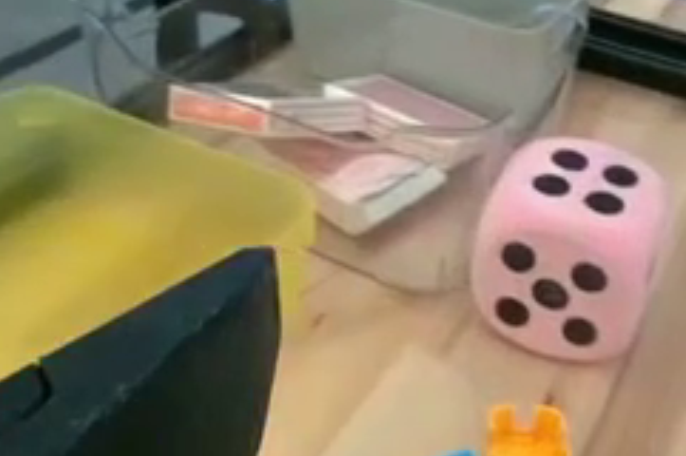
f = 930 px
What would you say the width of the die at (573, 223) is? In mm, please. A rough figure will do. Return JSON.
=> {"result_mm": 80}
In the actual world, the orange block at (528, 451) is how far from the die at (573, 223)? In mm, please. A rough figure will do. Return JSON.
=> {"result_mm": 97}
